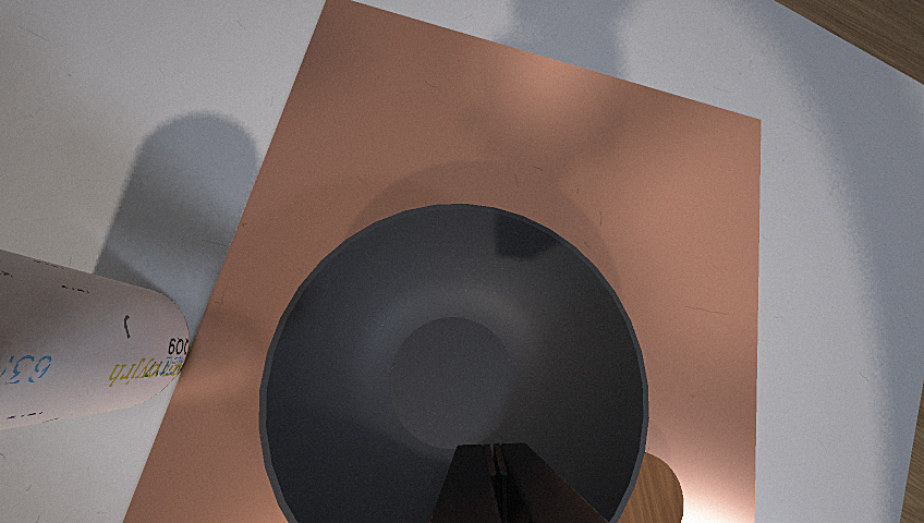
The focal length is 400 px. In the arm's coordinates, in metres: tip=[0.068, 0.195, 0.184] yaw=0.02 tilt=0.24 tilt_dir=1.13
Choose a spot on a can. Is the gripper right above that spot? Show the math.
Can: pixel (81, 342)
Where the gripper would land: (445, 411)
Offset right in the picture ≈ -0.145 m
Offset up in the picture ≈ 0.040 m
Picture right, in the arm's axes = (cos(yaw), sin(yaw)) = (cos(0.02), sin(0.02)) = (1.000, 0.020)
Picture up, in the arm's axes = (-sin(yaw), cos(yaw)) = (-0.020, 1.000)
Move = offset right * picture right + offset up * picture up = -0.145 * (1.000, 0.020) + 0.040 * (-0.020, 1.000) = (-0.146, 0.037) m
Target = tip + move = (0.068, 0.195) + (-0.146, 0.037) = (-0.078, 0.232) m
Length of the move = sqrt((-0.146)^2 + 0.037^2) = 0.151 m
Lined up (within 0.02 m)? 0.151 >= 0.02, so no
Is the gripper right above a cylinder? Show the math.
Cylinder: pixel (655, 495)
Where the gripper would land: (445, 411)
Offset right in the picture ≈ 0.116 m
Offset up in the picture ≈ -0.046 m
Picture right, in the arm's axes = (cos(yaw), sin(yaw)) = (cos(0.02), sin(0.02)) = (1.000, 0.020)
Picture up, in the arm's axes = (-sin(yaw), cos(yaw)) = (-0.020, 1.000)
Move = offset right * picture right + offset up * picture up = 0.116 * (1.000, 0.020) + (-0.046) * (-0.020, 1.000) = (0.117, -0.044) m
Target = tip + move = (0.068, 0.195) + (0.117, -0.044) = (0.185, 0.151) m
Length of the move = sqrt(0.117^2 + (-0.044)^2) = 0.125 m
Lined up (within 0.02 m)? 0.125 >= 0.02, so no
